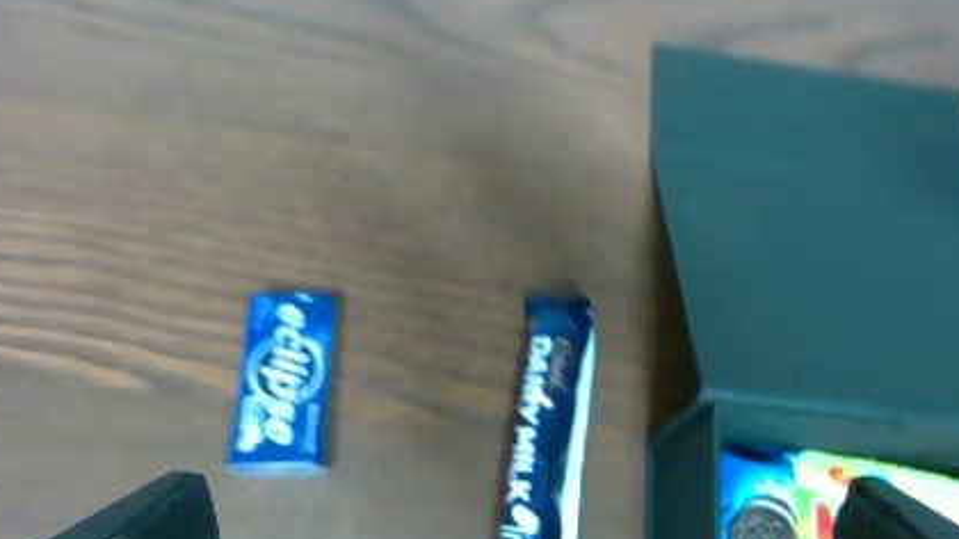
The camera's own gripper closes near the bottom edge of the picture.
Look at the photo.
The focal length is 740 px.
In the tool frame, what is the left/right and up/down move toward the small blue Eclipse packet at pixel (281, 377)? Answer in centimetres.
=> left 10.1 cm / down 11.6 cm
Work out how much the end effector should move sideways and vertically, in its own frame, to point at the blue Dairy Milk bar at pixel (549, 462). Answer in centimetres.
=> right 1.3 cm / down 14.6 cm
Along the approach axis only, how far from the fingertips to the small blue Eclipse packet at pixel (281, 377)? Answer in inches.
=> 7.5 in
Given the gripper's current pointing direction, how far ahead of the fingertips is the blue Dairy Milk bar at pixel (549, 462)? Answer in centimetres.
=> 17.3 cm
